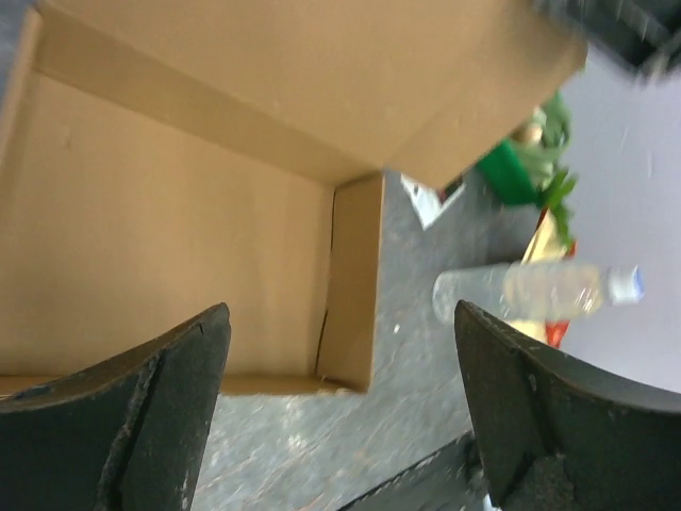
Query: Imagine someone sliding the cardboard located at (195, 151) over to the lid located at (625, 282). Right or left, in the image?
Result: Right.
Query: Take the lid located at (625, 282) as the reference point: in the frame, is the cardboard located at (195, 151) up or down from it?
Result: Up.
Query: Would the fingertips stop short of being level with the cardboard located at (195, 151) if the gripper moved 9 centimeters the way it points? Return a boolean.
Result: True
